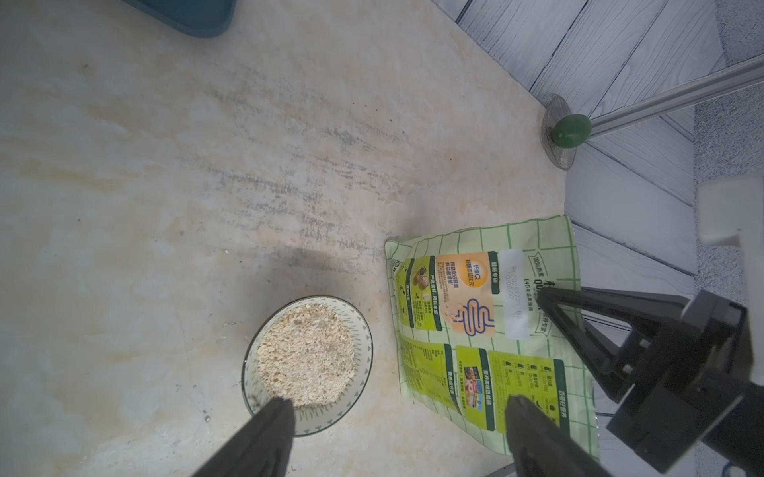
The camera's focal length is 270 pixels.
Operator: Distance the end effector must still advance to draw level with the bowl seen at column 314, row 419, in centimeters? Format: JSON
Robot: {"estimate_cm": 9.3}
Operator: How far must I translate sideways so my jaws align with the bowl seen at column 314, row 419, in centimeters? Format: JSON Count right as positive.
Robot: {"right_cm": -7.0}
